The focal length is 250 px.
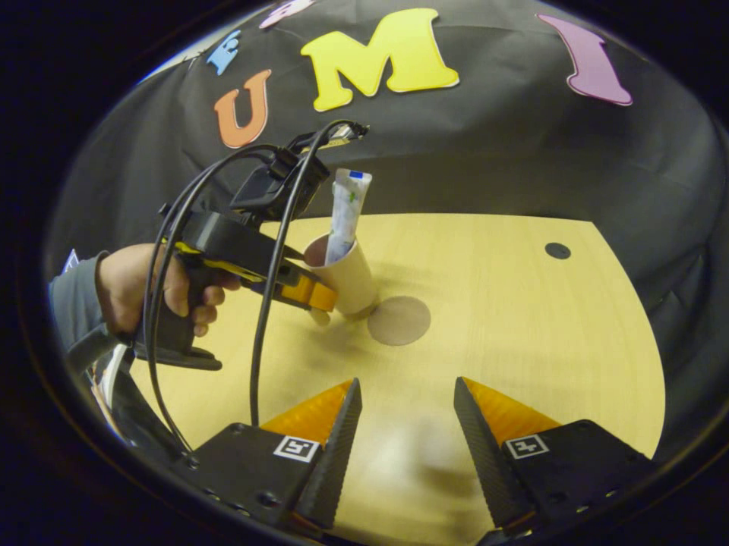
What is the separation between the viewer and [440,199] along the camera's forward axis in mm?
533

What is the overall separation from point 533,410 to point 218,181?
1069mm

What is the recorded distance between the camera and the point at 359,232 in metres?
0.587

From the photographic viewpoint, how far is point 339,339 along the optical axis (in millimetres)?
349

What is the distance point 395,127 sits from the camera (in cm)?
43.7

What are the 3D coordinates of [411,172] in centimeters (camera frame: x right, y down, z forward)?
(9.9, -26.1, 50.6)

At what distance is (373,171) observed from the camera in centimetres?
54.2

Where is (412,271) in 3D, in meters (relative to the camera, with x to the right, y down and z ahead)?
(0.085, -0.002, 0.427)

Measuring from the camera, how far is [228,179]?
741 millimetres

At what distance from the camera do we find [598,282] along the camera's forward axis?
0.896ft

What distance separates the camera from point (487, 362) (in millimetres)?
254

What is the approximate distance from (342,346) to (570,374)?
0.316 m

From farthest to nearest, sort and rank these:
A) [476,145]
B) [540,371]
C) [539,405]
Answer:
1. [476,145]
2. [540,371]
3. [539,405]

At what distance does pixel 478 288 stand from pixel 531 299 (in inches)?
3.50

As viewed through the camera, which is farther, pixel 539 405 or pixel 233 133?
pixel 233 133

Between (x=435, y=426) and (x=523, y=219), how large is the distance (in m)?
0.512

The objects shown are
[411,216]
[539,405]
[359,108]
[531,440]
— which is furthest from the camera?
[411,216]

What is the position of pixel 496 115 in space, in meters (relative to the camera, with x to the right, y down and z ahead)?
(0.227, -0.347, 0.319)

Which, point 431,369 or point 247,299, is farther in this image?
point 247,299

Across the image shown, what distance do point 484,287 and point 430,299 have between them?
91 mm

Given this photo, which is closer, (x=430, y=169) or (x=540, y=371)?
(x=540, y=371)

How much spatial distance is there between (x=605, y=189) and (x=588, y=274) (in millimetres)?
246

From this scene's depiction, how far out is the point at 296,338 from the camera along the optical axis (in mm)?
367
